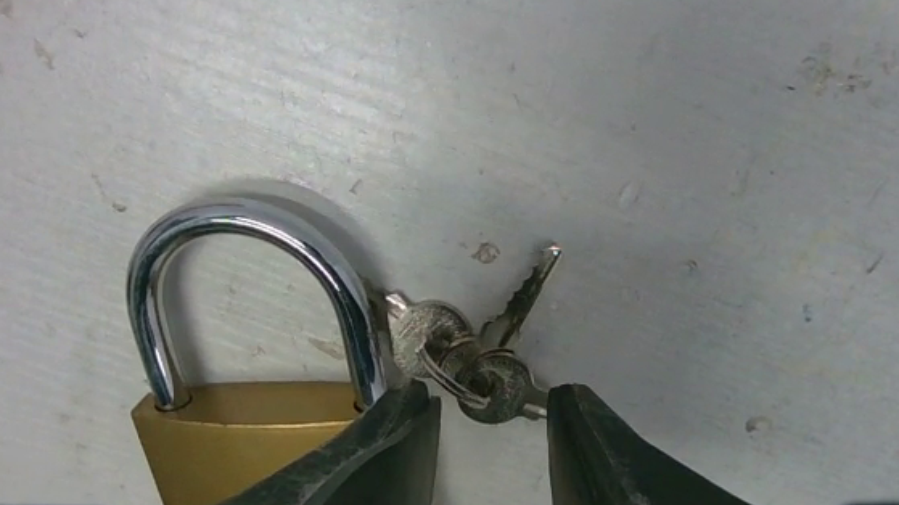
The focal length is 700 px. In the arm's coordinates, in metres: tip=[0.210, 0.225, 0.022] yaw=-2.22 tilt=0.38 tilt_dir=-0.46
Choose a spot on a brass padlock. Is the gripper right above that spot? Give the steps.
Brass padlock: at (225, 431)
Where the gripper would land: (494, 359)
Error right in the picture ≈ -0.062 m
Error up in the picture ≈ -0.017 m
Picture right, in the arm's axes = (cos(yaw), sin(yaw)) = (cos(-2.22), sin(-2.22)) = (-0.605, -0.797)
Picture up, in the arm's axes = (-sin(yaw), cos(yaw)) = (0.797, -0.605)
Move = error right * picture right + error up * picture up = -0.062 * (-0.605, -0.797) + (-0.017) * (0.797, -0.605) = (0.024, 0.060) m
Goal = tip + move = (0.210, 0.225) + (0.024, 0.060) = (0.234, 0.285) m
Distance to move = sqrt(0.024^2 + 0.060^2) = 0.065 m
Lined up (within 0.02 m)? 0.065 >= 0.02, so no
